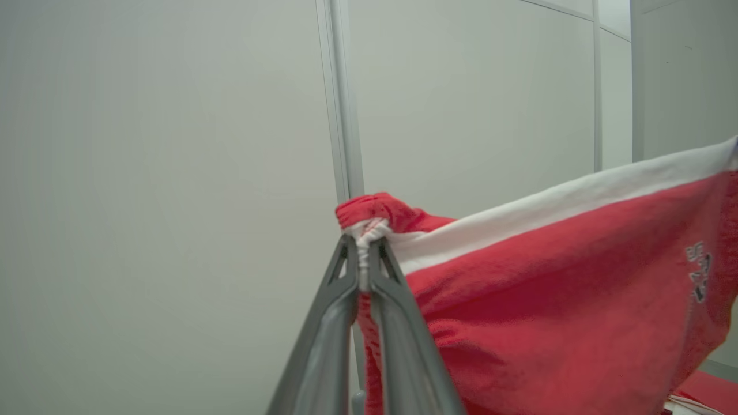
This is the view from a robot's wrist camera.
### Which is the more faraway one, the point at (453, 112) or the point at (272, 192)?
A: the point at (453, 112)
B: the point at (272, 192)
A: the point at (453, 112)

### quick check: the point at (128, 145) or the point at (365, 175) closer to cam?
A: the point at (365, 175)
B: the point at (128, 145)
B: the point at (128, 145)

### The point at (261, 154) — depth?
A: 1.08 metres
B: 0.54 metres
B: 0.54 metres

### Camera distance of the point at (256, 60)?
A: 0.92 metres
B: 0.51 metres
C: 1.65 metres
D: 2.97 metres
B: 0.51 metres

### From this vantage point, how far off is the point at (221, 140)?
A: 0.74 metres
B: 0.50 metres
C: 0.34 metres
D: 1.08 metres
B: 0.50 metres

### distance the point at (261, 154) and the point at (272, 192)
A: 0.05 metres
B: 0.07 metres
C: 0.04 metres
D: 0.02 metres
B: 0.07 metres

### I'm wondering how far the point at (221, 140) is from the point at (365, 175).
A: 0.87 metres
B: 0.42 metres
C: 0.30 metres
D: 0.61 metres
C: 0.30 metres

